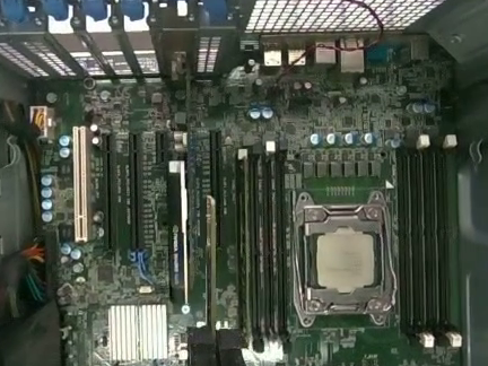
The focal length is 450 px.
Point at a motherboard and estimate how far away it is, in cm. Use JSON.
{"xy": [271, 203], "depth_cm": 34.3}
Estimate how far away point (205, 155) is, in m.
0.345
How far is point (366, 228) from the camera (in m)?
0.337
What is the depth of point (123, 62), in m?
0.305
